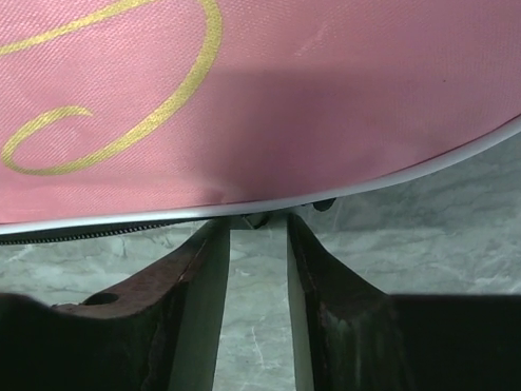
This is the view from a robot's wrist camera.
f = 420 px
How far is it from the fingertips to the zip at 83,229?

Around 57mm.

